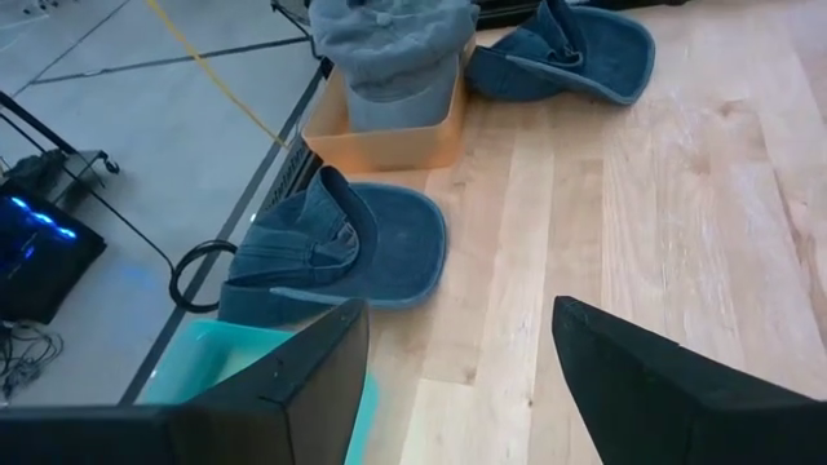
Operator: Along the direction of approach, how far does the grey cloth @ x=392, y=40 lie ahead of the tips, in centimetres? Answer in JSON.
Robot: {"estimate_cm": 43.4}
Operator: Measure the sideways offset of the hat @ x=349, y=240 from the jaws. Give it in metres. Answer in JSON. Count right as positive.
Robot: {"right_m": -0.084}
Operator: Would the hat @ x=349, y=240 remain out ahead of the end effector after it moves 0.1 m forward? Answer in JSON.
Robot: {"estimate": true}
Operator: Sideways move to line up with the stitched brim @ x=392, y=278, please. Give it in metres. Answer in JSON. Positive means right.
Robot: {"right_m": -0.035}
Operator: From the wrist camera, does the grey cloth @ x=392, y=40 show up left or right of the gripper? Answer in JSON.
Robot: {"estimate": "left"}
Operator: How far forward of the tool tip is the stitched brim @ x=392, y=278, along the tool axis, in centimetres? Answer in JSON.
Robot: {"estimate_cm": 27.0}
